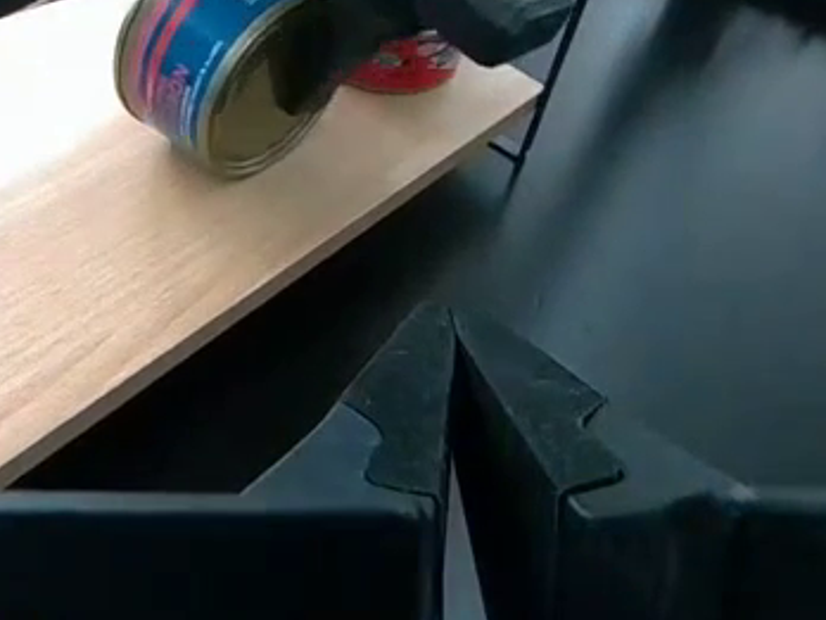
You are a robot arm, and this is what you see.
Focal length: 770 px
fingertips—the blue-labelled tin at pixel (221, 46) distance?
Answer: Around 18.3cm
